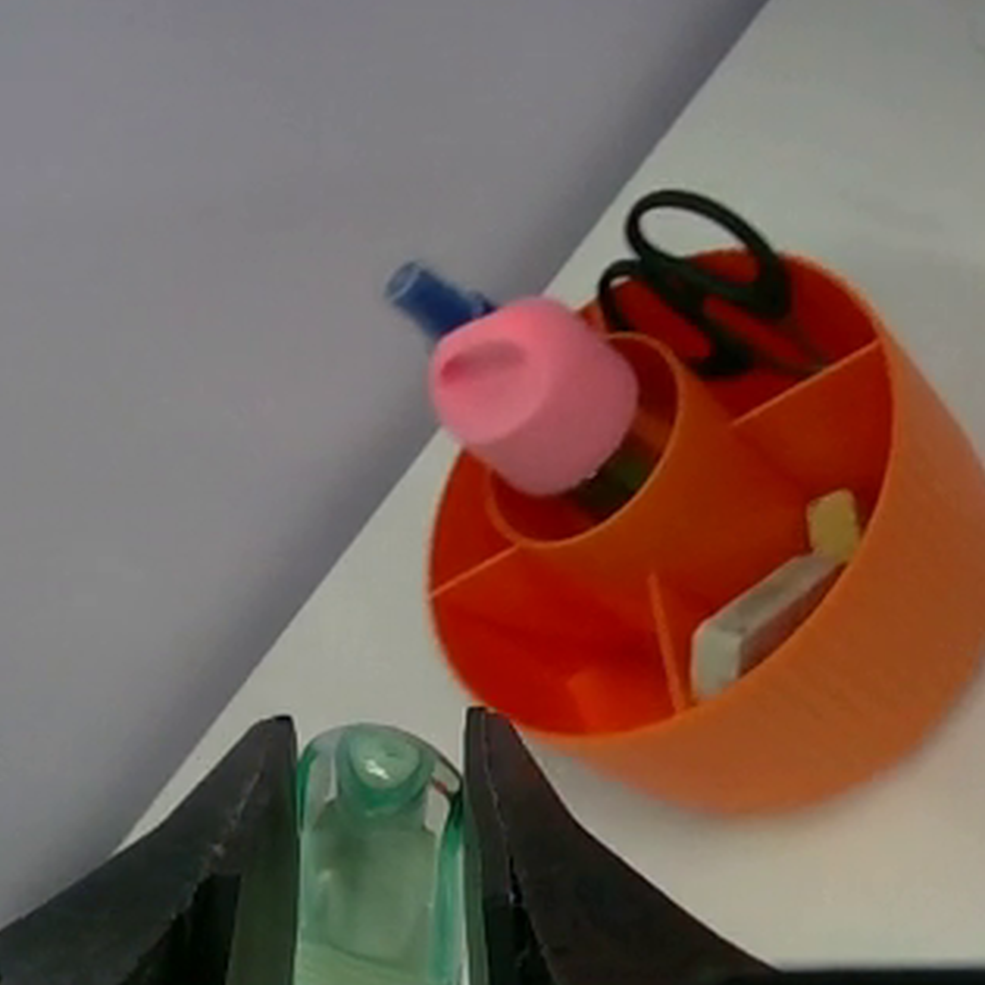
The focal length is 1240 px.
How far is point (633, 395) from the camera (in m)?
0.300
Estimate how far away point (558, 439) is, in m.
0.289
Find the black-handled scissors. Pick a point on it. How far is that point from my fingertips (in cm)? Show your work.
Where the fingertips would meet: at (384, 751), depth ≈ 14.9 cm
Black-handled scissors: at (683, 282), depth ≈ 34.7 cm
Ahead = object depth − fingertip depth = 34.7 − 14.9 = 19.8 cm
Right of the fingertips ≈ 7.7 cm
Down from the fingertips ≈ -10.6 cm
Distance = √(ahead² + right² + down²) = √(19.8² + 7.7² + (-10.6)²) = 23.7 cm
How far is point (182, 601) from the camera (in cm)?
57.9
